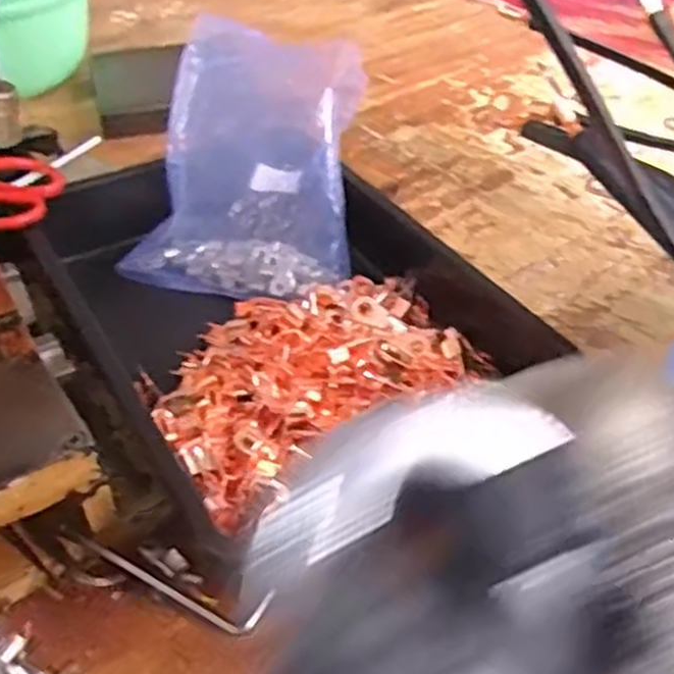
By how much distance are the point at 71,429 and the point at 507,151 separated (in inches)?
21.38

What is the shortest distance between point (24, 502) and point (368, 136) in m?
0.523

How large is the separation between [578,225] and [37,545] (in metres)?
0.496

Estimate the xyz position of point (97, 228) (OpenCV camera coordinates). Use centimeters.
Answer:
(-18.5, -8.5, 62.5)

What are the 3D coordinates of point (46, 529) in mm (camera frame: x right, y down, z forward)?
(-156, 103, 440)

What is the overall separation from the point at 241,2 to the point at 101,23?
0.183 metres

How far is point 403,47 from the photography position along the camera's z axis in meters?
0.997

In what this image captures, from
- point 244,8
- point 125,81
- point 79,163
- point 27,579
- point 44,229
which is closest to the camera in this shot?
point 27,579

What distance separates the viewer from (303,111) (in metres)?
0.692

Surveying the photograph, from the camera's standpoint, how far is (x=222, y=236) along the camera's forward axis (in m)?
0.663

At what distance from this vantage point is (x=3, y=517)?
0.400m

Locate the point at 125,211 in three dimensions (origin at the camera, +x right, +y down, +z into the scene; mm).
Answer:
(-167, -101, 638)

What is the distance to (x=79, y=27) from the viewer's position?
90.2cm

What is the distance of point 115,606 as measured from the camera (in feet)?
1.393

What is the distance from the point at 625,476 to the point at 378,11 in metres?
1.050

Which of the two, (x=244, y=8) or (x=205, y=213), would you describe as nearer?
(x=205, y=213)

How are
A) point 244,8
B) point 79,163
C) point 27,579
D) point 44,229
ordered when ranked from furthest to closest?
point 244,8, point 79,163, point 44,229, point 27,579

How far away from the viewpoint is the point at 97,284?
629mm

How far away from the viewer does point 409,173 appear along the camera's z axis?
29.45 inches

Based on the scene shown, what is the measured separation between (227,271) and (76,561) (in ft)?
0.840

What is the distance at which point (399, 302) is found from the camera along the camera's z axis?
0.570m

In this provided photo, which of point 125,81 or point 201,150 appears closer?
point 201,150

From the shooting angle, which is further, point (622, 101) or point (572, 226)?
point (622, 101)
